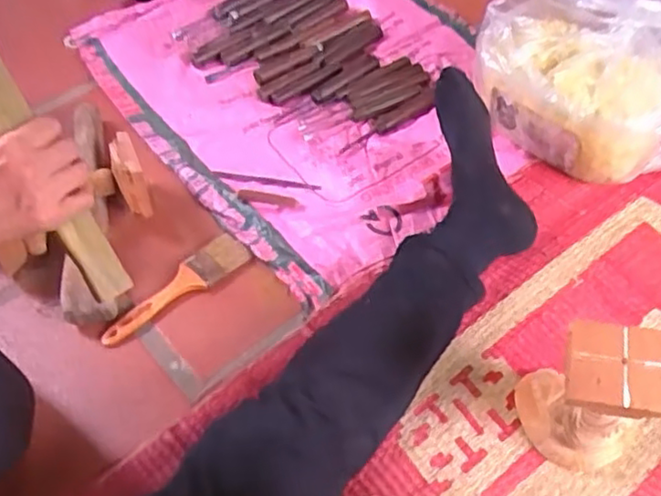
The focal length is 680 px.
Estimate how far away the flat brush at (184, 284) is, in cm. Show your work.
Edges: (100, 339), (242, 243)
Actual span across the line of sight ≈ 18.8 cm
Apparent span = √((242 − 100)² + (339 − 243)²) = 171 px
Distance from the camera = focal length × actual span ÷ apparent span = 680 × 18.8 ÷ 171 = 74.8 cm
